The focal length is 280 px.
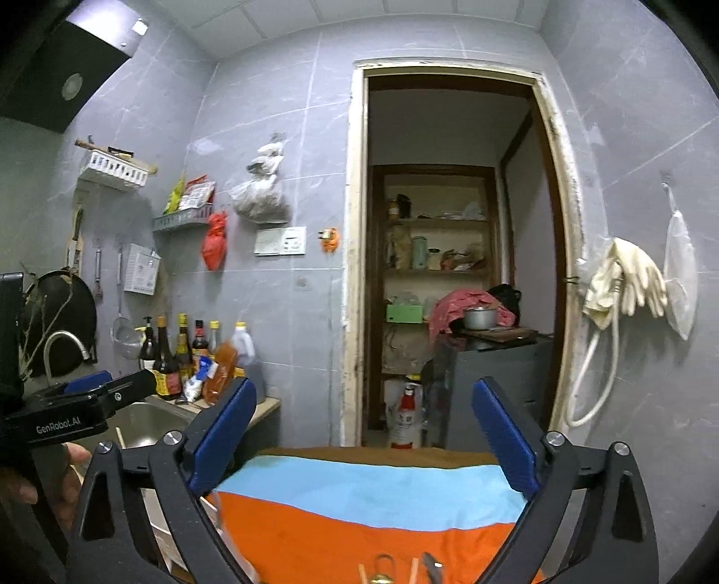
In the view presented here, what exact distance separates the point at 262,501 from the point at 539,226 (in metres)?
1.589

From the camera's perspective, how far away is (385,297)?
6.897ft

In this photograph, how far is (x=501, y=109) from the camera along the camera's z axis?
1206mm

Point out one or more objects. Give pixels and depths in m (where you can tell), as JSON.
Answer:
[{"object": "wall tiles", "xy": [328, 142], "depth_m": 0.785}, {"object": "hanging gloves", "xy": [629, 279]}]

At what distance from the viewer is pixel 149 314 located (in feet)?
2.655

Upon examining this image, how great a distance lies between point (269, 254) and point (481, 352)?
0.895 m

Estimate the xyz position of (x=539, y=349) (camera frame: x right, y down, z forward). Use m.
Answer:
(0.796, 0.207, 1.036)

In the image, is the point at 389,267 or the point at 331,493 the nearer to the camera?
the point at 331,493

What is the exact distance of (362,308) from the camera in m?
0.832

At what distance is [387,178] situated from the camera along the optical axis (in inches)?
80.45

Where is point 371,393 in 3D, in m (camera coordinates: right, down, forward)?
(0.080, 0.694, 2.034)

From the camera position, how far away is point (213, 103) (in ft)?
2.895

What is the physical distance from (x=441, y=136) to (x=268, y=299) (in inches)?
75.13

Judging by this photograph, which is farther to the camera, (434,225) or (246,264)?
(434,225)

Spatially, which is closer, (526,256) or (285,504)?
(285,504)

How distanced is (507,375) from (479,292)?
748 mm

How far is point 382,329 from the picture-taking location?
6.685 ft

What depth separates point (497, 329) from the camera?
1.280 m
